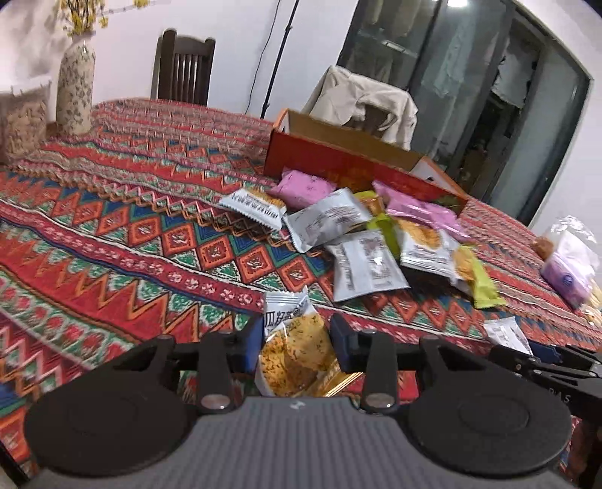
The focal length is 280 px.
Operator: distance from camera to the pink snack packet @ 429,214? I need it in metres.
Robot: 0.326 metres
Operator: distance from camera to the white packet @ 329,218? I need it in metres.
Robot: 0.272 metres
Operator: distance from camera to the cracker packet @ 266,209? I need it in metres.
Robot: 0.271 metres
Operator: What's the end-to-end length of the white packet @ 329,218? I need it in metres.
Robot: 0.080 metres
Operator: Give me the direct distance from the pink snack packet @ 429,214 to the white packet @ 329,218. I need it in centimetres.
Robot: 14.6 centimetres
